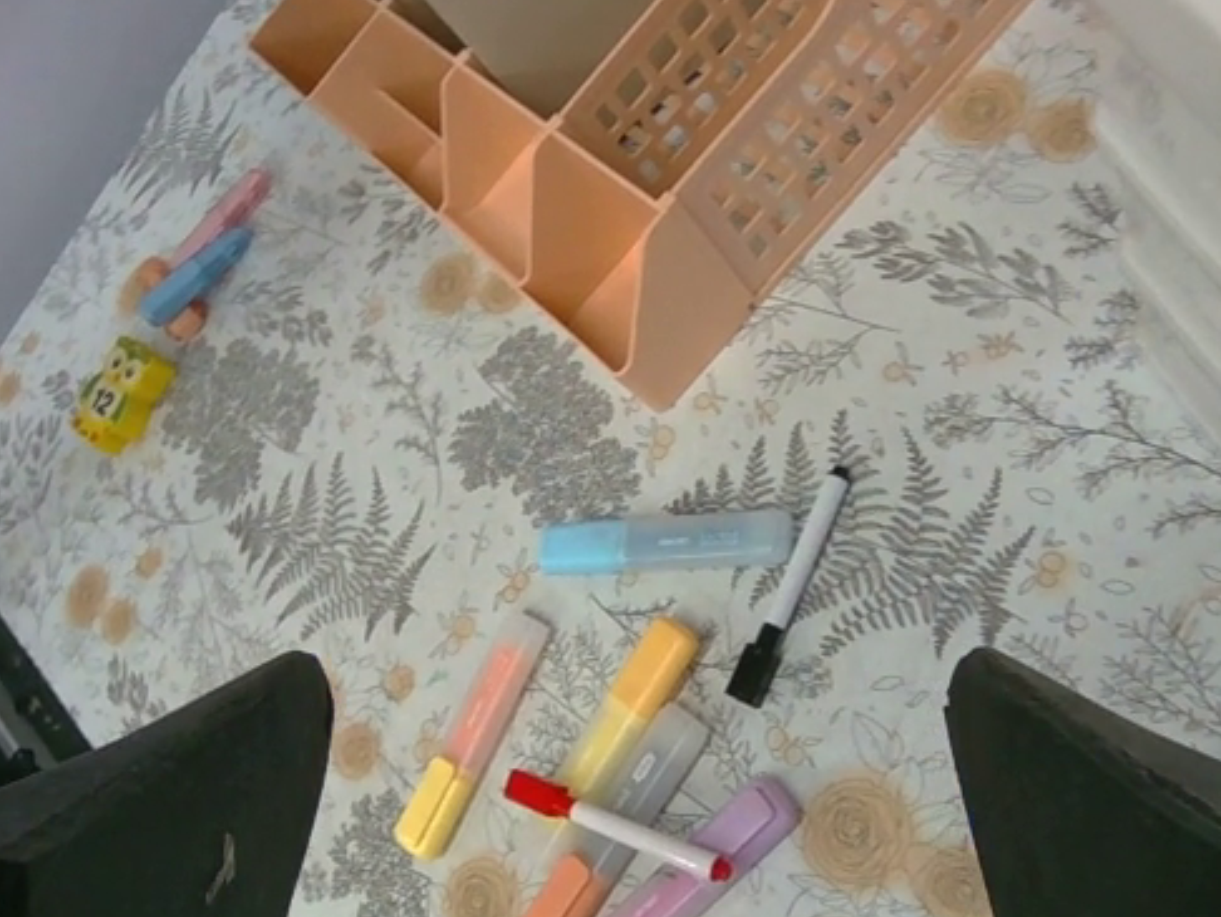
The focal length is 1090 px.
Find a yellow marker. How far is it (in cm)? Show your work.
Location: (667, 651)
Edges: (573, 792), (682, 629)
Apparent size = sqrt((682 - 573)^2 + (792 - 629)^2) = 196 px
Real size: about 8.2 cm
Distance = focal length * real size / apparent size = 1090 * 8.2 / 196 = 45.6 cm
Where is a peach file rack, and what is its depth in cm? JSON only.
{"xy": [822, 64], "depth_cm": 43.3}
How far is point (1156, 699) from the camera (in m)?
0.374
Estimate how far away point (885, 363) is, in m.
0.461
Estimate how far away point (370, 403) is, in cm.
60.2
